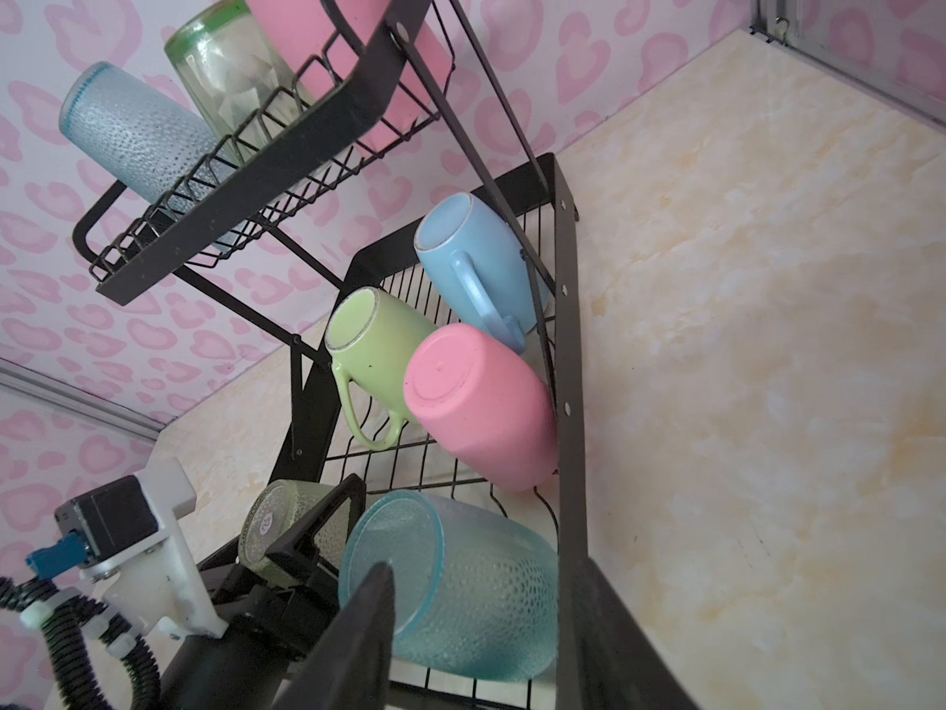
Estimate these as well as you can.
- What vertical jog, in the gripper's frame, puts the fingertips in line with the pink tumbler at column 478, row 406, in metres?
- Down by 0.031 m.
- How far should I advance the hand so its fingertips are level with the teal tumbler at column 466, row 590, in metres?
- Roughly 0.046 m.
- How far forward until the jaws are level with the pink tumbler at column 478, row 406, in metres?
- Roughly 0.119 m.
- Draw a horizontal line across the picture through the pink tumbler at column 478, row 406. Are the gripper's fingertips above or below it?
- Below.
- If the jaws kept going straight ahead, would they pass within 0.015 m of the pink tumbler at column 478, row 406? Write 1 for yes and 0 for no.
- 0
